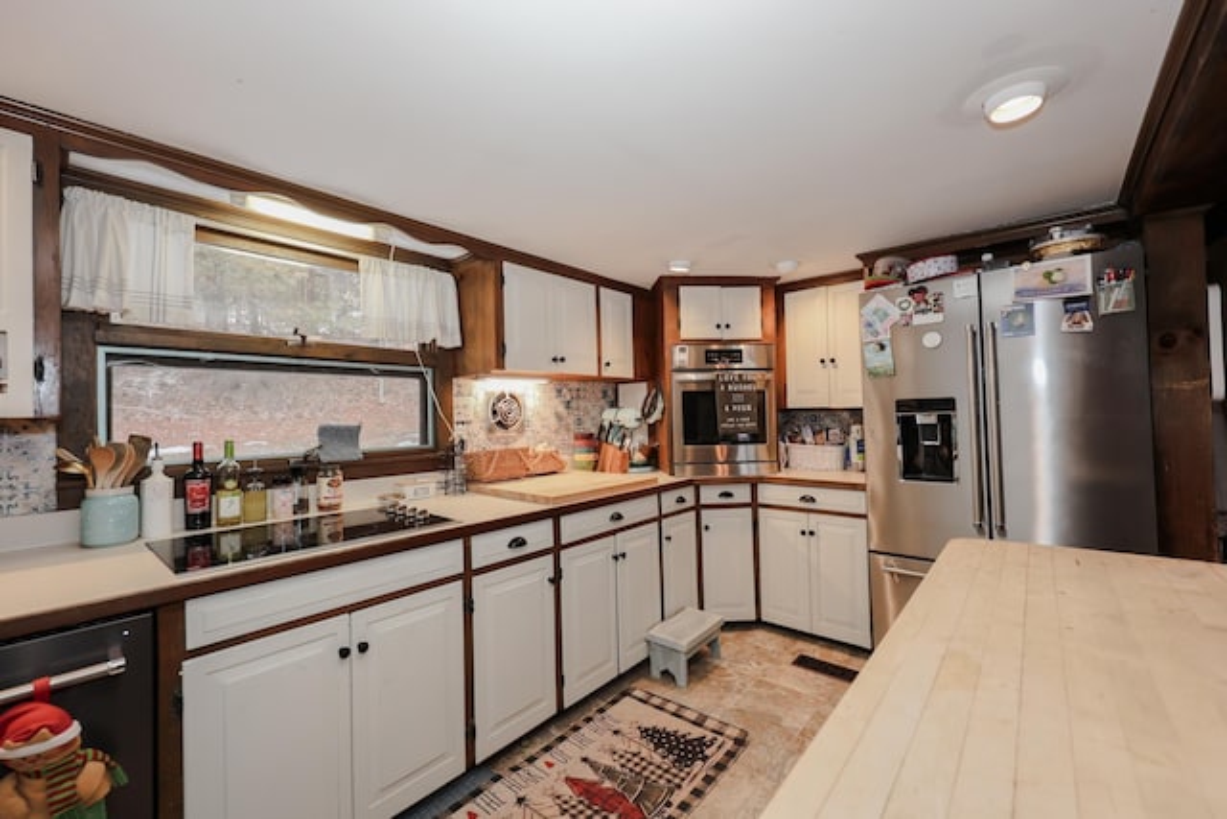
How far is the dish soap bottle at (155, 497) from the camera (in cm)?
163.8
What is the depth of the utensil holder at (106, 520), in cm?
153.1
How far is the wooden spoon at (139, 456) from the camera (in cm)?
162.9
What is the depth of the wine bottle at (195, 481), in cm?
172.2
